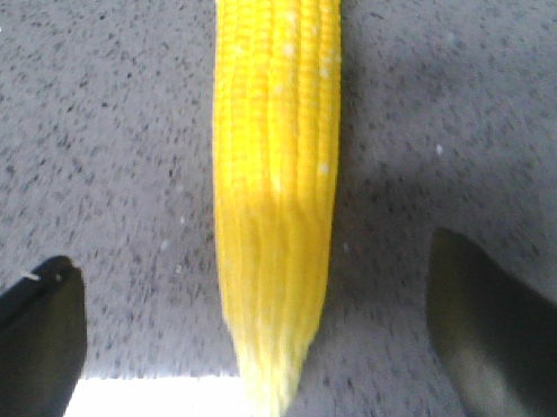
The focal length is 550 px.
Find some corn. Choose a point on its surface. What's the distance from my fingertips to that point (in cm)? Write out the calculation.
Where the fingertips would meet: pixel (263, 292), depth ≈ 11.7 cm
Corn: pixel (276, 111), depth ≈ 20.3 cm
Forward = object depth - fingertip depth = 20.3 - 11.7 = 8.6 cm
Right of the fingertips ≈ 0.7 cm
Down from the fingertips ≈ -4.3 cm
Straight-line distance = sqrt(forward^2 + right^2 + down^2) = sqrt(8.6^2 + 0.7^2 + (-4.3)^2) = 9.6 cm
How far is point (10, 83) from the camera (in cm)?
25.7
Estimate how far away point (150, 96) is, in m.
0.253
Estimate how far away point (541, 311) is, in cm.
8.6
